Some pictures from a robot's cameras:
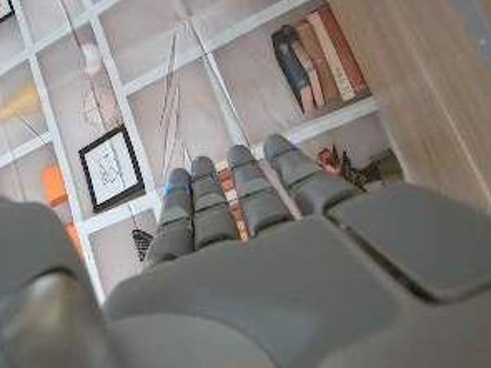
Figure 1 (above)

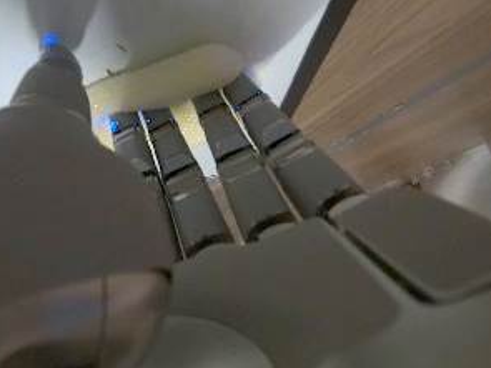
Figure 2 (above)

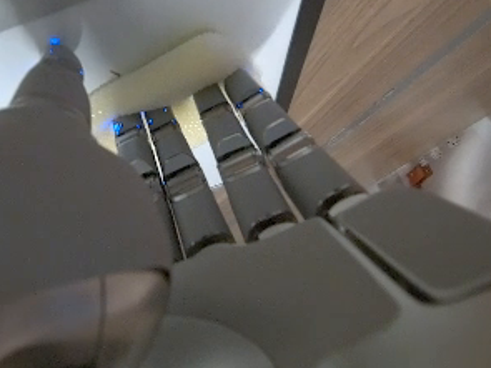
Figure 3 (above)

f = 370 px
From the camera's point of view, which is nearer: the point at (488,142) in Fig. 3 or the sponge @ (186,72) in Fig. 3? sponge @ (186,72) in Fig. 3
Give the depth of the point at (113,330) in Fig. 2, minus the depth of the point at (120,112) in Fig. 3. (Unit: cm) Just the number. -9.0
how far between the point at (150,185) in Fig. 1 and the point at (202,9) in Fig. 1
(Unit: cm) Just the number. 26.8
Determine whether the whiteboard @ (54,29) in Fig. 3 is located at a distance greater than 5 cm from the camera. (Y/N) Y
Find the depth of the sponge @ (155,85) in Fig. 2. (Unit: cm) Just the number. 13.1
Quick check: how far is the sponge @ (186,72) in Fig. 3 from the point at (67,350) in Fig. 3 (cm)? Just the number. 11.0
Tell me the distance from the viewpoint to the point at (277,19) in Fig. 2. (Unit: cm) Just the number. 14.6
